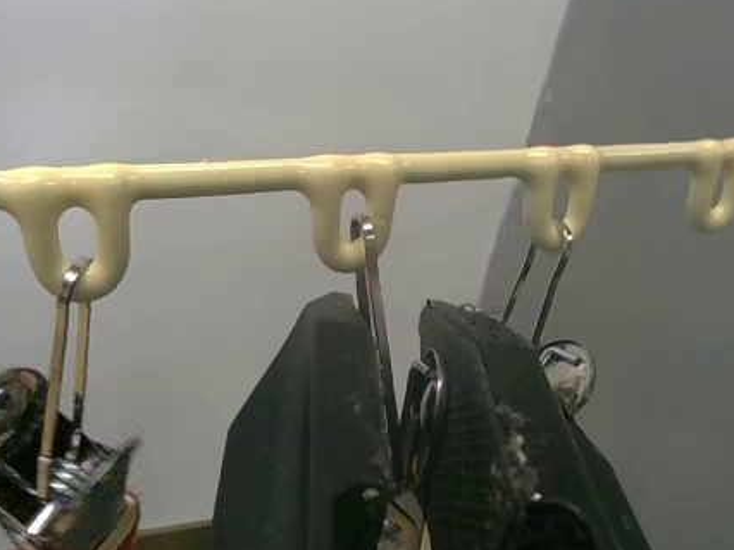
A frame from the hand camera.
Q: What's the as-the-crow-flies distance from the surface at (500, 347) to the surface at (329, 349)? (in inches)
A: 0.8 inches
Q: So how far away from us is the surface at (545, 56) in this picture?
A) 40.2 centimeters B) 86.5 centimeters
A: B
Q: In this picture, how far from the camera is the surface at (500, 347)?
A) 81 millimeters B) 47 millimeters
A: A
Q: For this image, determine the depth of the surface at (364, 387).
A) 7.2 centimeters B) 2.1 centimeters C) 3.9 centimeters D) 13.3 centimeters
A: A
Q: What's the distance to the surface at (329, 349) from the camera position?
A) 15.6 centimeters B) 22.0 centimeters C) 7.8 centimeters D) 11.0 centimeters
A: C
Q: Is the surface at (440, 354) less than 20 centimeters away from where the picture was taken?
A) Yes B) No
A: A
